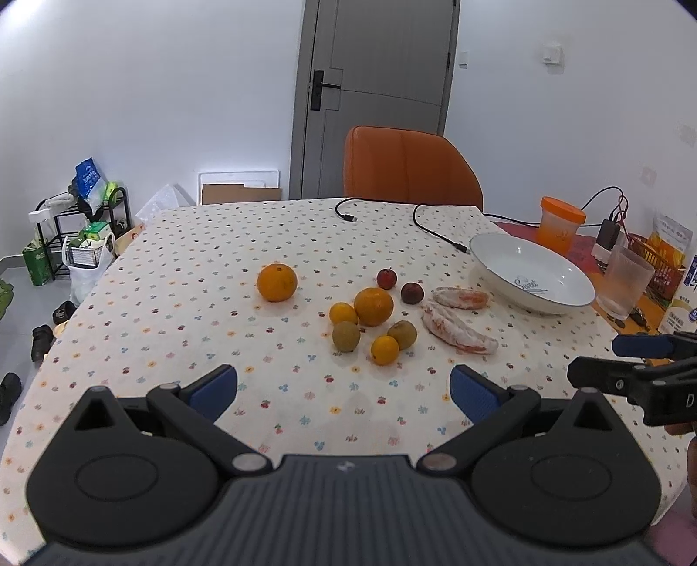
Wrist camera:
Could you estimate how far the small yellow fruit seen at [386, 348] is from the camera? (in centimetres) ~27.2 cm
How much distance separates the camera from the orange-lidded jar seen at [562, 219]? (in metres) ~0.512 m
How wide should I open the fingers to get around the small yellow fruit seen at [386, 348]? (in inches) ~1.0 in
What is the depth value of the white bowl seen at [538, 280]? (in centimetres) ~44.4 cm
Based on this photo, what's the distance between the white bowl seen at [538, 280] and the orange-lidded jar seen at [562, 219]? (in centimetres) ~18.1 cm
